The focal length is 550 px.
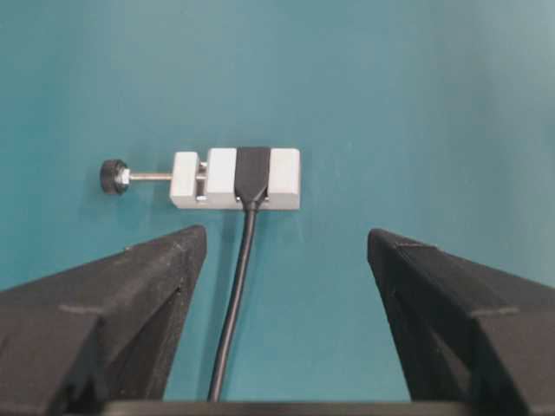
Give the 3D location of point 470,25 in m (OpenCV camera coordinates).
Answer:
(0.124, -0.111, 0.338)

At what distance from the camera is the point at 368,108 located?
1.051ft

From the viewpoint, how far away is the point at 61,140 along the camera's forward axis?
334mm

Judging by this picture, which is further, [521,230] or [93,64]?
[93,64]

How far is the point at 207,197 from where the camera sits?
28.6 cm

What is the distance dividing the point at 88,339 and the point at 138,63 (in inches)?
11.35

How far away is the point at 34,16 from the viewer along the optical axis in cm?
37.7

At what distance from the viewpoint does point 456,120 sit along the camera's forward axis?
31.1cm

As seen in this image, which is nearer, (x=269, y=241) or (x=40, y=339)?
(x=40, y=339)

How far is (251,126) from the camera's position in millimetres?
323

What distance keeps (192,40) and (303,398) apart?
22.8cm

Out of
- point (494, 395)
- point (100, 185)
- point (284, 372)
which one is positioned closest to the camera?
point (494, 395)

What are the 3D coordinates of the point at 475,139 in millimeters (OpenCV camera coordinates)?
(115, -37, 305)

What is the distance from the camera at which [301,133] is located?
12.53 inches

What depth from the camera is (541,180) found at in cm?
29.1

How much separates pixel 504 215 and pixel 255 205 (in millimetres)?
129

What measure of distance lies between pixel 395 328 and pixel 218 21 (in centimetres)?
27.2

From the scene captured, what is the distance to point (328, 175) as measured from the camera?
1.001 ft

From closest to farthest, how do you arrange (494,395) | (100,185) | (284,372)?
(494,395) < (284,372) < (100,185)

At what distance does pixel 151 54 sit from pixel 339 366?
224mm

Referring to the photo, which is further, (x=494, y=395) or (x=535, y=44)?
(x=535, y=44)

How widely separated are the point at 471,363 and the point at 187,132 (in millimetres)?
257

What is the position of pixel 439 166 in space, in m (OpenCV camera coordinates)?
(0.093, -0.021, 0.300)
